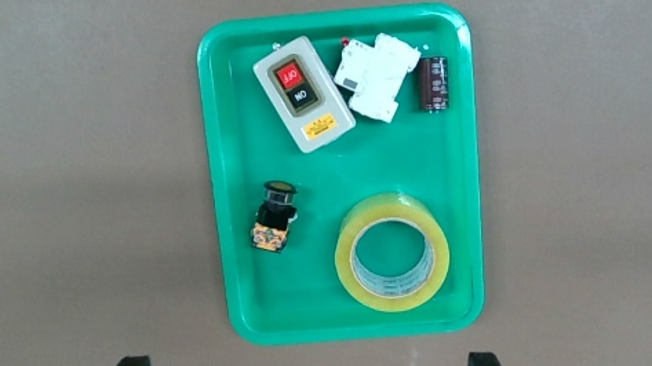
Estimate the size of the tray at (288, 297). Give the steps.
True size ≈ 33.2 cm
Edges: (330, 12), (357, 337)
Size in the image = sqrt((357 - 330)^2 + (337 - 12)^2) = 326 px
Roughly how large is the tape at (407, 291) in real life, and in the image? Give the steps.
True size ≈ 11.7 cm
Edges: (392, 193), (392, 311)
Size in the image = 311 - 193 = 118 px
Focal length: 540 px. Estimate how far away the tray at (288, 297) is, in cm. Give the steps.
Depth = focal length * true size / size in the image = 540 * 33.2 / 326 = 55.0 cm
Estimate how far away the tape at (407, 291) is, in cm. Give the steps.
Depth = focal length * true size / size in the image = 540 * 11.7 / 118 = 53.5 cm
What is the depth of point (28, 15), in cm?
53.5
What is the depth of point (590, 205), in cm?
56.0
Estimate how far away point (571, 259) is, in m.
0.569
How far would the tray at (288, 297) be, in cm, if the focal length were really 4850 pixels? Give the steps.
Depth = focal length * true size / size in the image = 4850 * 33.2 / 326 = 493.9 cm
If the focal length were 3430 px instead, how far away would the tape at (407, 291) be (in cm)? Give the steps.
Depth = focal length * true size / size in the image = 3430 * 11.7 / 118 = 340.1 cm
